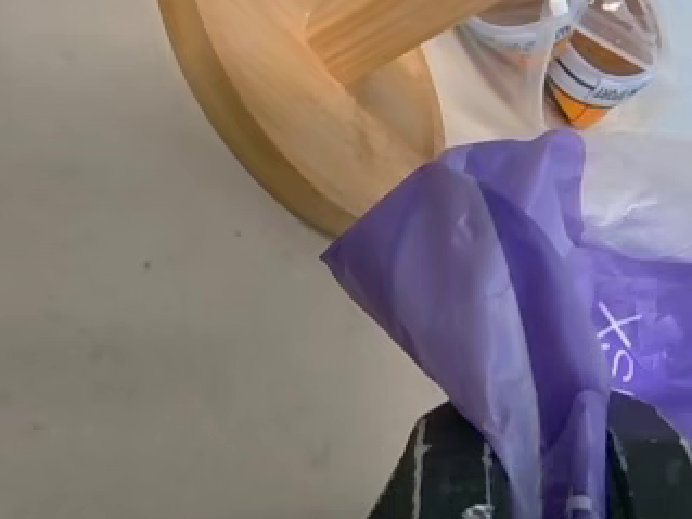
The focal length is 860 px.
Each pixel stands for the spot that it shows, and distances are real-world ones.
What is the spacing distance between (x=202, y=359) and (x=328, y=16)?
0.12m

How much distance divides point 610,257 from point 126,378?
105mm

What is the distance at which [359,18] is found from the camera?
0.26 meters

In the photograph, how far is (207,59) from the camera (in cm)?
23.8

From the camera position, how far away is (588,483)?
70mm

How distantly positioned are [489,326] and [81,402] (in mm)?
113

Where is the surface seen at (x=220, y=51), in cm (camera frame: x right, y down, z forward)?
(-3.3, -5.5, 23.8)

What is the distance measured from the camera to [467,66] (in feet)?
1.30

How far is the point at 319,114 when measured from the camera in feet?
0.86

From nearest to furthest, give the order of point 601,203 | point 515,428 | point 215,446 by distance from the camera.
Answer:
point 515,428
point 601,203
point 215,446

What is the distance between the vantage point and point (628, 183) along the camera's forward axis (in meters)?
0.12

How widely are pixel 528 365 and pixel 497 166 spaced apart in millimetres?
27

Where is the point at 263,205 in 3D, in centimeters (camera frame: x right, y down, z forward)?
(-2.3, -1.5, 24.7)

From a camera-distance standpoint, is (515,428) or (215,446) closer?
(515,428)

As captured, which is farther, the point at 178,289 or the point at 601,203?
the point at 178,289

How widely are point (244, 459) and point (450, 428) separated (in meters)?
0.13

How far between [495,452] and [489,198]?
0.03 m

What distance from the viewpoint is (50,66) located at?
0.658 ft

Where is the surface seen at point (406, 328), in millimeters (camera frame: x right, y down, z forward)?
(6, 7, 88)

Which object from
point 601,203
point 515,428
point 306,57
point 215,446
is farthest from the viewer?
point 306,57

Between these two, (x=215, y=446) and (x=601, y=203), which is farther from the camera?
(x=215, y=446)

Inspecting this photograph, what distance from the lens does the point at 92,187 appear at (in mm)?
195

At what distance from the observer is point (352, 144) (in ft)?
0.89
